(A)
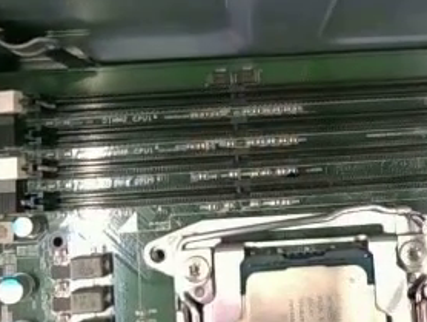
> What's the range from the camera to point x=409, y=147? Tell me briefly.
Point x=409, y=147 has a depth from the camera of 19.6 cm.
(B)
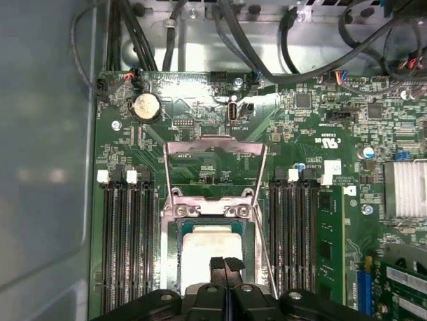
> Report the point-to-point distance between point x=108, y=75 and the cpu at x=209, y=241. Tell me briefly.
Point x=108, y=75 and the cpu at x=209, y=241 are 15.0 cm apart.
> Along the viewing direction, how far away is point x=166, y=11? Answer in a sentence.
From the viewpoint of this photo, point x=166, y=11 is 24.1 cm away.
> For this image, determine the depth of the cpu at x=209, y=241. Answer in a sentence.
In camera coordinates, the cpu at x=209, y=241 has a depth of 20.1 cm.
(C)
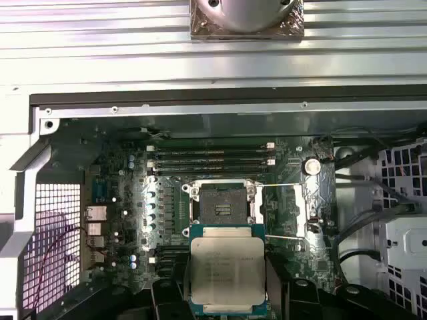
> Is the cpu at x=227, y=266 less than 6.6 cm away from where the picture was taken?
No
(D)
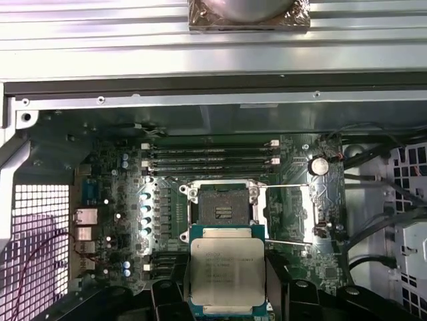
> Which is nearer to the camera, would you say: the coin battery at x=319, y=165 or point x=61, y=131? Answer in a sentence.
Of point x=61, y=131 and the coin battery at x=319, y=165, the one nearer the lens is point x=61, y=131.
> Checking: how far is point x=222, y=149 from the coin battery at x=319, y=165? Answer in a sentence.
Between point x=222, y=149 and the coin battery at x=319, y=165, the distance is 11.5 cm.
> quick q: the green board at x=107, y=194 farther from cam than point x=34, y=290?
Yes
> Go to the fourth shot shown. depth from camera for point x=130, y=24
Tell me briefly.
Point x=130, y=24 has a depth from the camera of 35.5 cm.
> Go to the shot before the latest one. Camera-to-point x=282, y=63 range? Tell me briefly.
Looking through the camera, point x=282, y=63 is about 37.2 cm away.
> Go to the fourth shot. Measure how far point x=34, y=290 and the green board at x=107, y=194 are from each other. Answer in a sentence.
The green board at x=107, y=194 lies at a distance from point x=34, y=290 of about 11.9 cm.
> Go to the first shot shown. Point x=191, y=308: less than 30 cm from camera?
Yes
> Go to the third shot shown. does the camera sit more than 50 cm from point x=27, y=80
No
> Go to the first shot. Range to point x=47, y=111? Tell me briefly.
The camera sees point x=47, y=111 at a depth of 20.1 cm.
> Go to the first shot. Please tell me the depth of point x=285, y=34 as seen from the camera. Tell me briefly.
Measured from the camera, point x=285, y=34 is 18.5 cm away.
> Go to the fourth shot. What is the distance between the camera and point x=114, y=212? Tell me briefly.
Judging by eye, point x=114, y=212 is 31.2 cm from the camera.
